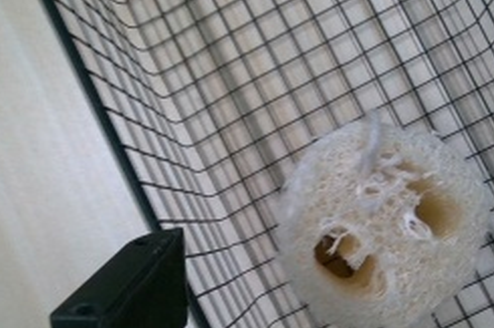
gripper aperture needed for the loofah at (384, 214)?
5.9 cm

